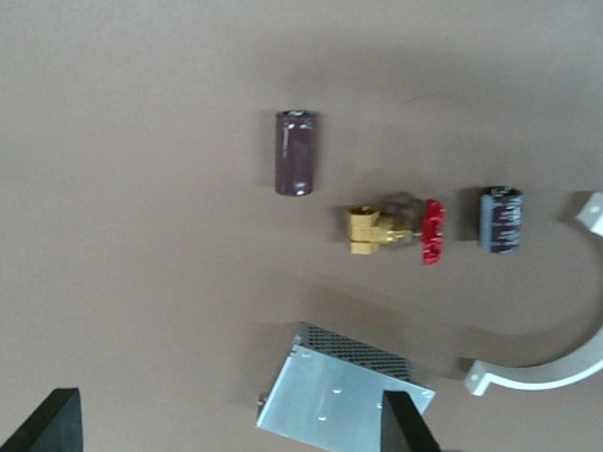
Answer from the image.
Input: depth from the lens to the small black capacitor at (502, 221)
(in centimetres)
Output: 38.6 centimeters.
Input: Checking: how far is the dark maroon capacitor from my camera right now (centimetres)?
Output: 37.9 centimeters.
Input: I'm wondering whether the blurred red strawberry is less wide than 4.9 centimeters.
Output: Not in frame.
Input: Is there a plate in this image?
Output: No.
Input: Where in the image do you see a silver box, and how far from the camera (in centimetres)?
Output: (346, 394), 44.1 centimeters
